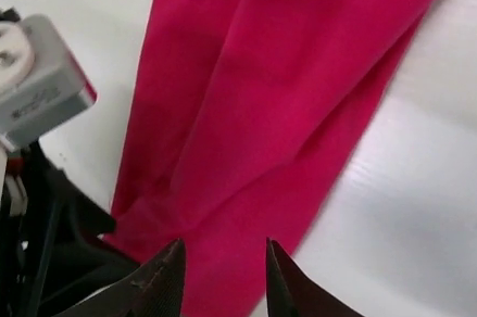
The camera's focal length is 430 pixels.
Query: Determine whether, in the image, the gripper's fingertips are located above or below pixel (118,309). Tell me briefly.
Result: In the image, the gripper's fingertips are above pixel (118,309).
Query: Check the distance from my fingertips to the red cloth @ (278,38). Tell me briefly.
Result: roughly 11.7 centimeters
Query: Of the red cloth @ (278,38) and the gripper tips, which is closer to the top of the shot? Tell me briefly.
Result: The red cloth @ (278,38) is nearer the top of the shot than the gripper tips.
